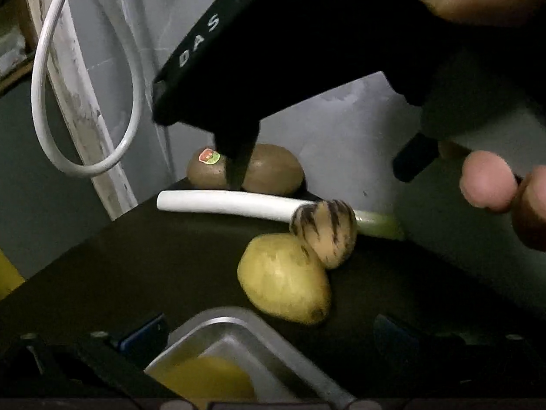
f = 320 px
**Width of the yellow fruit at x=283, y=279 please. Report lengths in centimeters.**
6 centimeters

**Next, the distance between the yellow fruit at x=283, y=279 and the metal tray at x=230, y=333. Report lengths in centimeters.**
6 centimeters

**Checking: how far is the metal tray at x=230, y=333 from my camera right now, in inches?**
8 inches

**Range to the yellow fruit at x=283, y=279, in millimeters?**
194 millimeters

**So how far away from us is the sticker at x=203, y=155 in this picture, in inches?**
13 inches

